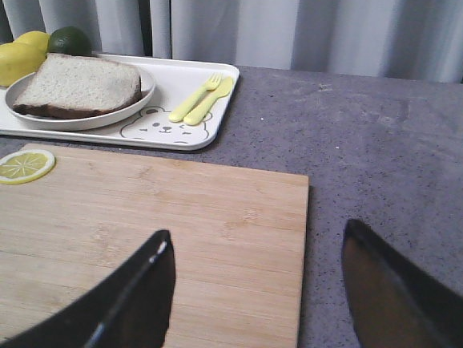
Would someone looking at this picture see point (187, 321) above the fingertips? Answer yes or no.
No.
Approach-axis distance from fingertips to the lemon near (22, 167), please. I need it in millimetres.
281mm.
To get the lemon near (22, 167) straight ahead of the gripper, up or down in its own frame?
Down.
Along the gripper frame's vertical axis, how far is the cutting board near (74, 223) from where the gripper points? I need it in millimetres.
118mm down.
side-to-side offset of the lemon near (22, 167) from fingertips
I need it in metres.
0.247m to the left.
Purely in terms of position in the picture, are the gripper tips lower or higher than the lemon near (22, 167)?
Lower.
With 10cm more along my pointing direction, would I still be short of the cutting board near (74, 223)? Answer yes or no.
Yes.
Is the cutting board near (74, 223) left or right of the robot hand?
Left.
